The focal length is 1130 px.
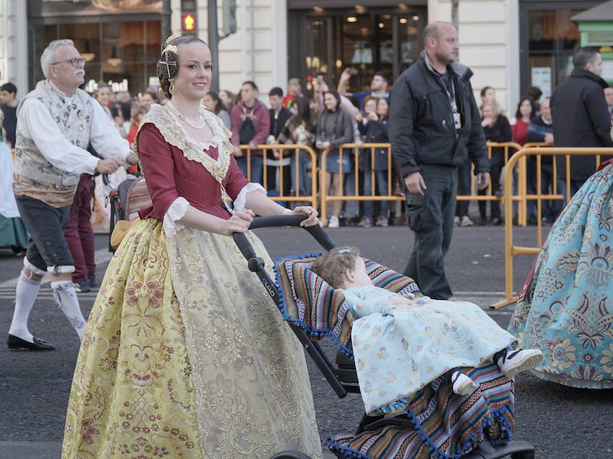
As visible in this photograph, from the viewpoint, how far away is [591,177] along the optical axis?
6459mm

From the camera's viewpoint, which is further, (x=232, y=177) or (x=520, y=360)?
(x=232, y=177)

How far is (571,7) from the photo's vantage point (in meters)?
20.8

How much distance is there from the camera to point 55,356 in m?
7.28

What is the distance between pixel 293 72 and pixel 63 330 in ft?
47.0

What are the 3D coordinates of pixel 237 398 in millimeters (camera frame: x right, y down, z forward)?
(-267, 660, 4383)

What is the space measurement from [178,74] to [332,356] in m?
2.88

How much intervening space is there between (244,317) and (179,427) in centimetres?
50

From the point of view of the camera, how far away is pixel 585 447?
5.16 metres

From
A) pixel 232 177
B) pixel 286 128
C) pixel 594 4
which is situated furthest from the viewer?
pixel 594 4

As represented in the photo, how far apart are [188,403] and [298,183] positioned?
35.5ft

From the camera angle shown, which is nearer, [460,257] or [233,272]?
[233,272]

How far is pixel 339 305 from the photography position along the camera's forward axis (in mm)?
4229

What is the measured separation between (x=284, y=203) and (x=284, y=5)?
282 inches

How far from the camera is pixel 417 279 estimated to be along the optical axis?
26.6 feet

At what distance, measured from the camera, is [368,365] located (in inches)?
160

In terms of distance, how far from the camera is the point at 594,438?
5294mm

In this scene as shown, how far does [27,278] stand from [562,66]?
50.8ft

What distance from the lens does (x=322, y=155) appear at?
14.7 m

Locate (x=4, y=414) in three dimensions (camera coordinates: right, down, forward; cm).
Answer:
(-159, 98, 597)

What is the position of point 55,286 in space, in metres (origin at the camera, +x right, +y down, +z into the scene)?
(-1.56, 0.36, 7.02)

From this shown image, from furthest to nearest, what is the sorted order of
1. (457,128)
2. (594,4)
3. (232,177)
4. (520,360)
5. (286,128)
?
(594,4)
(286,128)
(457,128)
(232,177)
(520,360)
